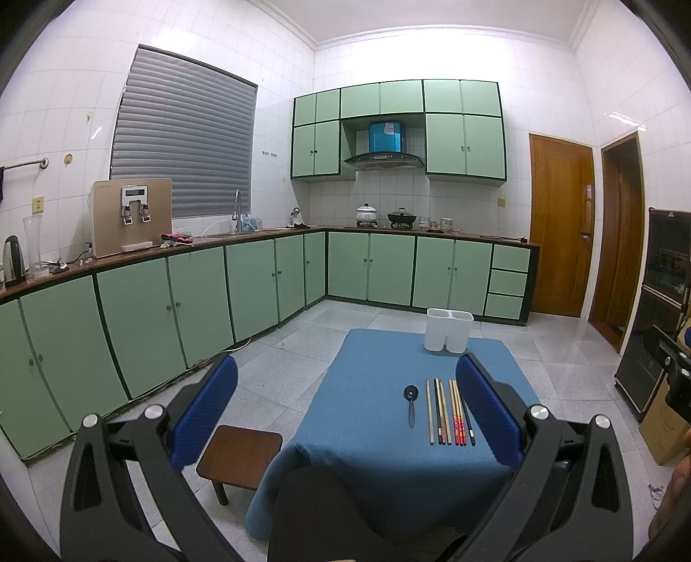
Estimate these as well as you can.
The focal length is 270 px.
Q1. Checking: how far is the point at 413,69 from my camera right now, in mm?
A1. Around 2424 mm.

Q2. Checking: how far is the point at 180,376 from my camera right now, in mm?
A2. Around 1316 mm.

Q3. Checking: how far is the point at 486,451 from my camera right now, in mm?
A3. Around 402 mm.

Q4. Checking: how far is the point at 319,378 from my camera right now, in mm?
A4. Around 1515 mm.

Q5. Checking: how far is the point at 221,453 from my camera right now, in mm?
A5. Around 658 mm.

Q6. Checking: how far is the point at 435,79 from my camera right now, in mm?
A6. Around 2021 mm.

